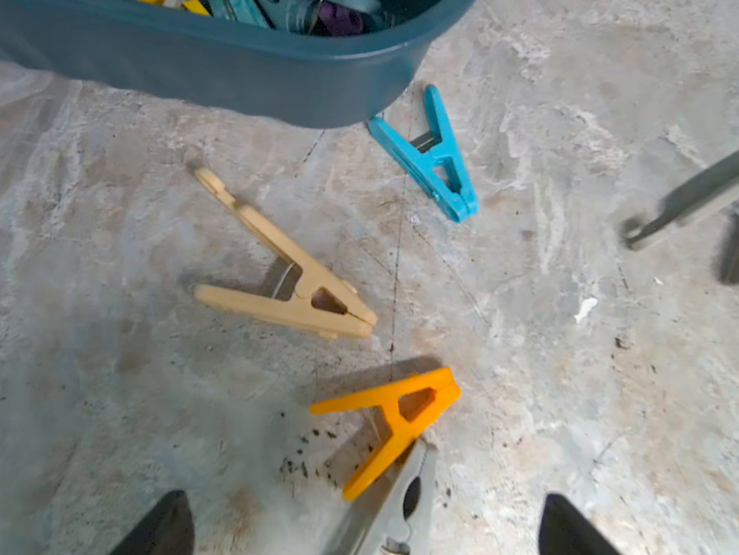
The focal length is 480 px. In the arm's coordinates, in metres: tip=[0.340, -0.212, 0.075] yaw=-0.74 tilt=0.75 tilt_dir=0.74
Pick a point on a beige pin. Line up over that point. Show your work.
Beige pin: at (313, 285)
Spot straight below the gripper: (349, 453)
Error right in the image ≈ -0.013 m
Error up in the image ≈ 0.049 m
Image right, in the arm's axes = (cos(yaw), sin(yaw)) = (cos(-0.74), sin(-0.74)) = (0.738, -0.674)
Image up, in the arm's axes = (-sin(yaw), cos(yaw)) = (0.674, 0.738)
Move = error right · image right + error up · image up = -0.013 · (0.738, -0.674) + 0.049 · (0.674, 0.738) = (0.023, 0.045) m
Goal = tip + move = (0.340, -0.212) + (0.023, 0.045) = (0.363, -0.167) m
Distance to move = √(0.023² + 0.045²) = 0.051 m
Lined up already (within 0.02 m)? 0.051 ≥ 0.02, so no
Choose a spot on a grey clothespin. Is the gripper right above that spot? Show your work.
Grey clothespin: at (394, 538)
Spot straight below the gripper: (349, 453)
Error right in the image ≈ 0.015 m
Error up in the image ≈ -0.023 m
Image right, in the arm's axes = (cos(yaw), sin(yaw)) = (cos(-0.74), sin(-0.74)) = (0.738, -0.674)
Image up, in the arm's axes = (-sin(yaw), cos(yaw)) = (0.674, 0.738)
Move = error right · image right + error up · image up = 0.015 · (0.738, -0.674) + (-0.023) · (0.674, 0.738) = (-0.004, -0.027) m
Goal = tip + move = (0.340, -0.212) + (-0.004, -0.027) = (0.336, -0.239) m
Distance to move = √((-0.004)² + (-0.027)²) = 0.027 m
Lined up (within 0.02 m)? 0.027 ≥ 0.02, so no
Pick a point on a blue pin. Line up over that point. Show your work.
Blue pin: at (434, 157)
Spot straight below the gripper: (349, 453)
Error right in the image ≈ 0.030 m
Error up in the image ≈ 0.093 m
Image right, in the arm's axes = (cos(yaw), sin(yaw)) = (cos(-0.74), sin(-0.74)) = (0.738, -0.674)
Image up, in the arm's axes = (-sin(yaw), cos(yaw)) = (0.674, 0.738)
Move = error right · image right + error up · image up = 0.030 · (0.738, -0.674) + 0.093 · (0.674, 0.738) = (0.085, 0.048) m
Goal = tip + move = (0.340, -0.212) + (0.085, 0.048) = (0.425, -0.164) m
Distance to move = √(0.085² + 0.048²) = 0.098 m
Lined up already (within 0.02 m)? 0.098 ≥ 0.02, so no
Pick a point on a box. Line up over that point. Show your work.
Box: at (102, 39)
Spot straight below the gripper: (349, 453)
Error right in the image ≈ -0.070 m
Error up in the image ≈ 0.107 m
Image right, in the arm's axes = (cos(yaw), sin(yaw)) = (cos(-0.74), sin(-0.74)) = (0.738, -0.674)
Image up, in the arm's axes = (-sin(yaw), cos(yaw)) = (0.674, 0.738)
Move = error right · image right + error up · image up = -0.070 · (0.738, -0.674) + 0.107 · (0.674, 0.738) = (0.020, 0.126) m
Goal = tip + move = (0.340, -0.212) + (0.020, 0.126) = (0.360, -0.086) m
Distance to move = √(0.020² + 0.126²) = 0.128 m
Lined up already (within 0.02 m)? 0.128 ≥ 0.02, so no
